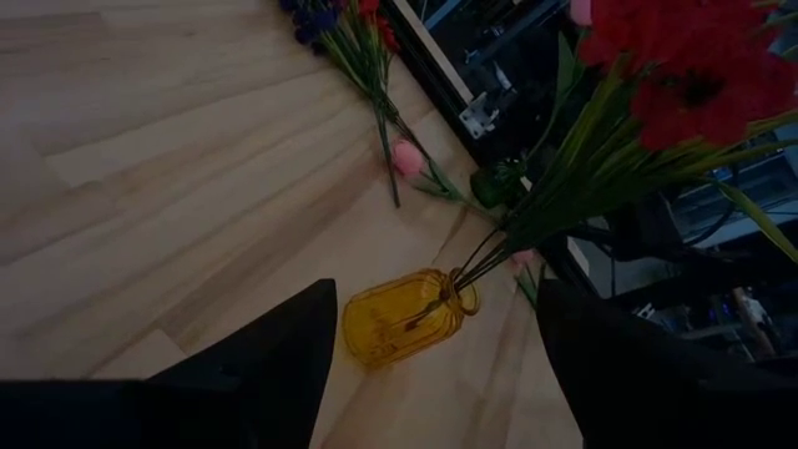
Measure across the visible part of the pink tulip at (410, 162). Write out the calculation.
Physical span ≈ 4.9 cm
Edges: (394, 146), (420, 172)
Span in the image = √((420 - 394)² + (172 - 146)²) = 37 px
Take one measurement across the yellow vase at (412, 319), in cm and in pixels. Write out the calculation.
Physical span ≈ 5.6 cm
Edges: (396, 279), (424, 348)
Span in the image = √((424 - 396)² + (348 - 279)²) = 74 px
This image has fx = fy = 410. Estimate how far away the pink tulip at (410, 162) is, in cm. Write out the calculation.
Distance = focal length · physical span / span in the image = 410 · 4.9 / 37 = 54.3 cm
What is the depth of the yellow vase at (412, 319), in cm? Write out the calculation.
Distance = focal length · physical span / span in the image = 410 · 5.6 / 74 = 31.0 cm
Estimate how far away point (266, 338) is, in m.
0.070
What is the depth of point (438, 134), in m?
0.634
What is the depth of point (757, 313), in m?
4.009
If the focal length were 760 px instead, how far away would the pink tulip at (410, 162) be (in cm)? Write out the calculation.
Distance = focal length · physical span / span in the image = 760 · 4.9 / 37 = 100.6 cm
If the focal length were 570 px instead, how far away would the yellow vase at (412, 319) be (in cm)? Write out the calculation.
Distance = focal length · physical span / span in the image = 570 · 5.6 / 74 = 43.1 cm
